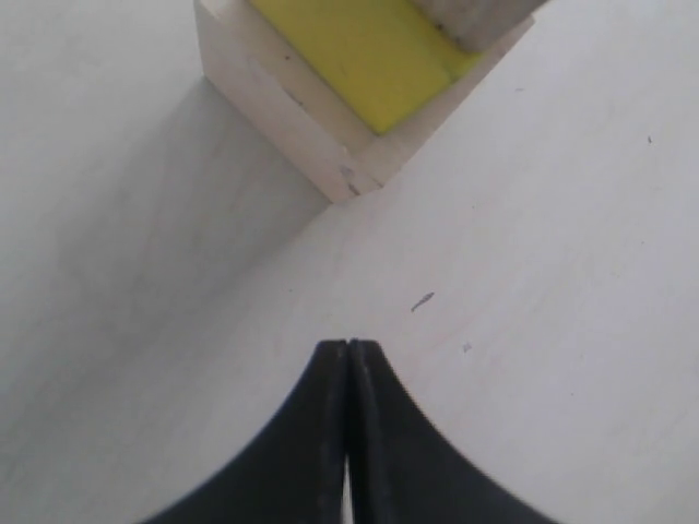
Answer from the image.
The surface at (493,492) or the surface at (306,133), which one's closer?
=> surface at (493,492)
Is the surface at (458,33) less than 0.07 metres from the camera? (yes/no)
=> no
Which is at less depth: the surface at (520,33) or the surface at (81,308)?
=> surface at (520,33)
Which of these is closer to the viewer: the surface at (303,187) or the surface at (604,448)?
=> surface at (303,187)
